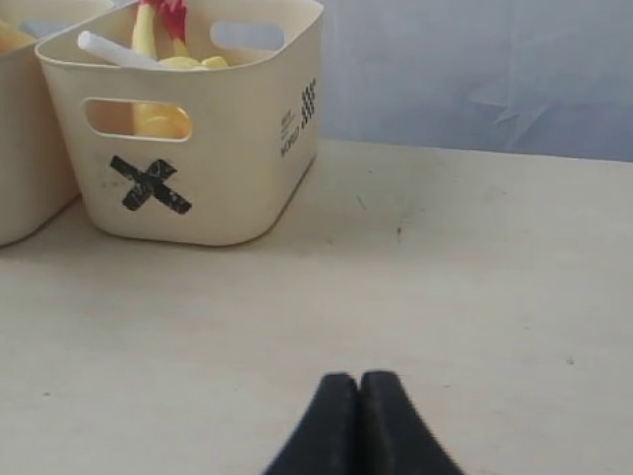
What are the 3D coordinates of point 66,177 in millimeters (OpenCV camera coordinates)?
(-211, -51, 586)

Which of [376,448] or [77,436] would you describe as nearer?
[376,448]

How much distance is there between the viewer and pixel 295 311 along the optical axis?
0.451m

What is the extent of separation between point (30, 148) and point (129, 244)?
10.3 cm

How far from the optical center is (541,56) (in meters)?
0.724

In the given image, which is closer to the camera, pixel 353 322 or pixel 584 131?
pixel 353 322

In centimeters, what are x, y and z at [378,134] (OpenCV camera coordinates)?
(7.7, -12.9, 83.3)

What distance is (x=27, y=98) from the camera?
516 millimetres

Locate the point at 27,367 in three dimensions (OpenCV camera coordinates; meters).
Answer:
(-0.173, 0.078, 0.416)

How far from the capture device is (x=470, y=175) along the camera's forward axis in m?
0.625

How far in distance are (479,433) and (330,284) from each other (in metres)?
0.163

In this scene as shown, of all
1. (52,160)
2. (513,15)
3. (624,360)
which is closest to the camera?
(624,360)

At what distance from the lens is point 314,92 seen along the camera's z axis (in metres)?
0.613

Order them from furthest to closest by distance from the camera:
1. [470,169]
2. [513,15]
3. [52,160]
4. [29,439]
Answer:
[513,15]
[470,169]
[52,160]
[29,439]

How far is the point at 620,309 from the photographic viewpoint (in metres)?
0.441

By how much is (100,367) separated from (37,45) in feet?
0.819

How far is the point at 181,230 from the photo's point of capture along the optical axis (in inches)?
20.39

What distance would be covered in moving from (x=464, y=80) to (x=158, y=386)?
0.527 m

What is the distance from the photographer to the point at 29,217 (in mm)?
549

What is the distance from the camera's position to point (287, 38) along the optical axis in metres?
0.658

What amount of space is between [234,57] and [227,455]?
446 mm

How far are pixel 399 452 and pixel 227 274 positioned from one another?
41.5 cm

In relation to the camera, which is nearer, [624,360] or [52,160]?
[624,360]
